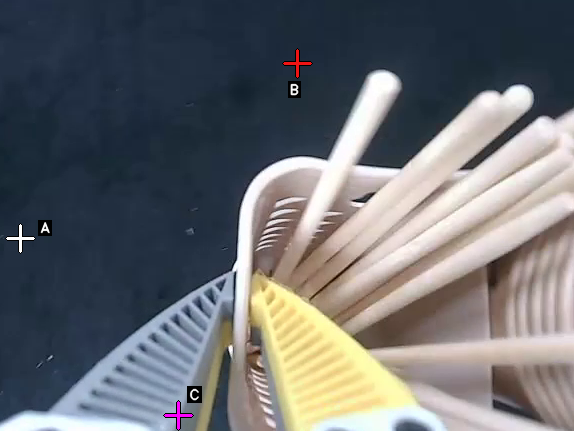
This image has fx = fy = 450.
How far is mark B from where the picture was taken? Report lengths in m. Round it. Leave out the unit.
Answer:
0.31
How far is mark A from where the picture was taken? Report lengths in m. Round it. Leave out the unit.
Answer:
0.28
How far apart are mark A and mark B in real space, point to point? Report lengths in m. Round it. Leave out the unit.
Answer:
0.22
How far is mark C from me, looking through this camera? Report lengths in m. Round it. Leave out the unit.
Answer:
0.08
